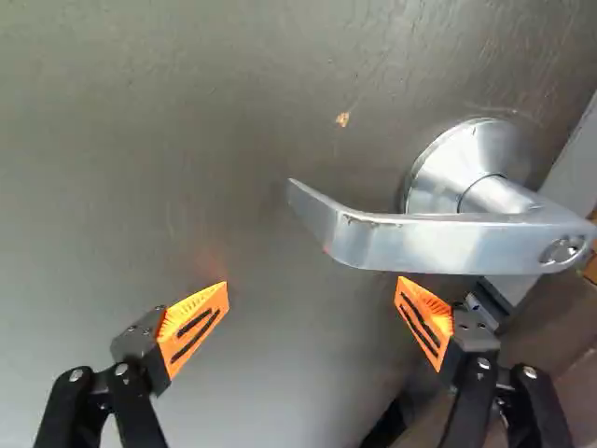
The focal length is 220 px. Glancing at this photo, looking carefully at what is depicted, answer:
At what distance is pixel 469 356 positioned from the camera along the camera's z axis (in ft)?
0.354

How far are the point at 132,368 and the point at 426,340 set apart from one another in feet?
0.516

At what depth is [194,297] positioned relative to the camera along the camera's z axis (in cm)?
14.9

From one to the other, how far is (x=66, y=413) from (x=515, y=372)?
19.4 cm

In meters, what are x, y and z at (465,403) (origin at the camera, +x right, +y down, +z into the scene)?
(0.064, 0.068, 0.087)

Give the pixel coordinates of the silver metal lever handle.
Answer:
[439,242]

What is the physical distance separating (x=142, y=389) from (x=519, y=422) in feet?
0.535

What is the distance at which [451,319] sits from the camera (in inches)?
4.94

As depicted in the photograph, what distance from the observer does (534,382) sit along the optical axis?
0.093 metres

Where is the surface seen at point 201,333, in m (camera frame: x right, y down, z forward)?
(-0.071, 0.067, 0.149)

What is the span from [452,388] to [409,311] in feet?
0.170

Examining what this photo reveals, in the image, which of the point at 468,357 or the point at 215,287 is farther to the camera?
the point at 215,287

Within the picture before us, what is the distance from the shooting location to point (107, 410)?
100 mm

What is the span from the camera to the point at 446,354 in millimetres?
117

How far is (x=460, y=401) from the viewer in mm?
88

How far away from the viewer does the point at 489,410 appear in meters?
0.085
